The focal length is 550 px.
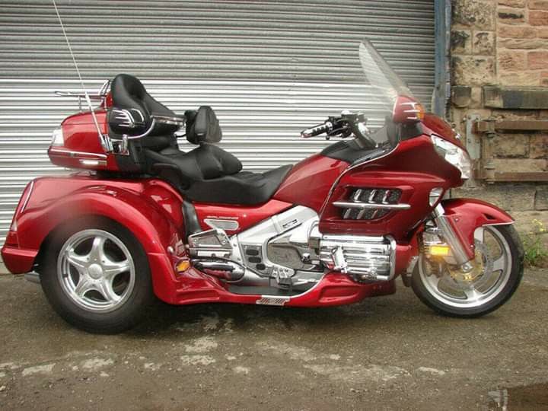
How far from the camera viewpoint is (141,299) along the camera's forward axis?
3410mm

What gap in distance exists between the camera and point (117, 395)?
276 centimetres

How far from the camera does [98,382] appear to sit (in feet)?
9.48

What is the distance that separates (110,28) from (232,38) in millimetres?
1205

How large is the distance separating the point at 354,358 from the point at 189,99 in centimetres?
336

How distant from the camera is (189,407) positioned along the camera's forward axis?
2646mm

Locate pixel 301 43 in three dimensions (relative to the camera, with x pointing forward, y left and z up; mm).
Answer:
(5715, -290, 1694)

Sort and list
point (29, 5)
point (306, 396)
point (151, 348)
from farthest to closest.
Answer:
point (29, 5), point (151, 348), point (306, 396)

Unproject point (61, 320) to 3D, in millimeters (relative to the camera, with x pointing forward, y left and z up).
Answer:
(3789, 1470, -792)

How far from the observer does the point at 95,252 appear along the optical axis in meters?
3.46

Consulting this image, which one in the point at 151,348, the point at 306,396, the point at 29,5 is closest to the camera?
the point at 306,396

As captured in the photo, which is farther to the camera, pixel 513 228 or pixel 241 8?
pixel 241 8

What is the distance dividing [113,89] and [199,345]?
1.72 meters

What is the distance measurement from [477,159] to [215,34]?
3.00m

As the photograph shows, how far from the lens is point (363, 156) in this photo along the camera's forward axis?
3361 millimetres

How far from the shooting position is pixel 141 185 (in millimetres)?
3621

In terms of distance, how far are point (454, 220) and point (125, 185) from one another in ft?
7.10

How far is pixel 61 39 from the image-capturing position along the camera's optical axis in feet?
17.6

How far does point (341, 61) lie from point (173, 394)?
408cm

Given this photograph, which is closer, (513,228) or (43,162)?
(513,228)

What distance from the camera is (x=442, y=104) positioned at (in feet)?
18.7

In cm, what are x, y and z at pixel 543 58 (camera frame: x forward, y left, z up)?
(579, -284, 155)

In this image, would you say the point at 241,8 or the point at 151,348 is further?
the point at 241,8
